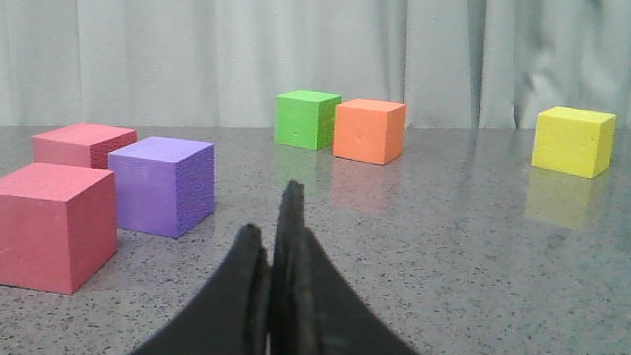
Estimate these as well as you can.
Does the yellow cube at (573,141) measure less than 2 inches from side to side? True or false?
False.
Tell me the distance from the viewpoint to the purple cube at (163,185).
16.2 inches.
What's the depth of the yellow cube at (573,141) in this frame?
23.0 inches.
